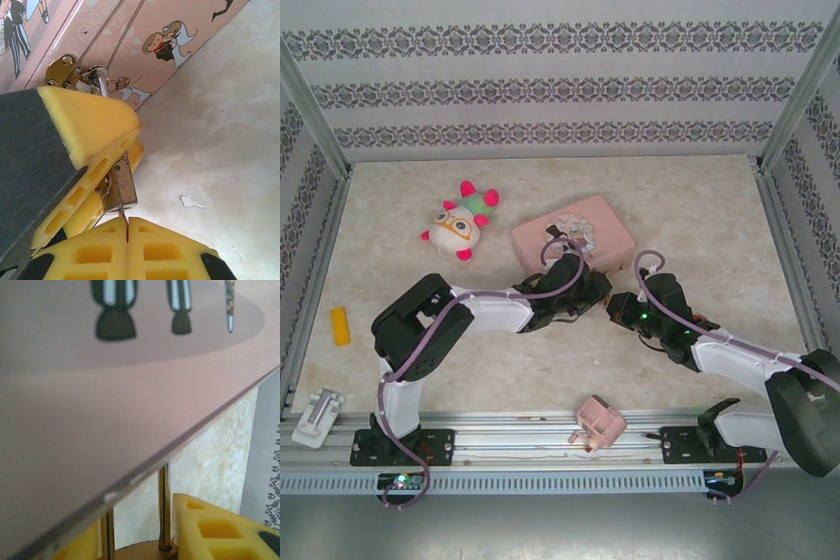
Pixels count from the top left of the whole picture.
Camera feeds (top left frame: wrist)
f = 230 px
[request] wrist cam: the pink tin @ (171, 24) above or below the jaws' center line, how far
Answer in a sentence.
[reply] In the tool frame, the up-or-down offset from the tool line to the pink tin @ (171, 24) is 3.0 inches up.
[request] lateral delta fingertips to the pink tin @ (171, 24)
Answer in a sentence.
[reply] With respect to the gripper tips, the lateral displacement of the pink tin @ (171, 24) is 1.0 inches right.
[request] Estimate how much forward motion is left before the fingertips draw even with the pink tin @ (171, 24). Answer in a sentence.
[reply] The remaining forward travel before the fingers are even with the pink tin @ (171, 24) is 2.7 inches.
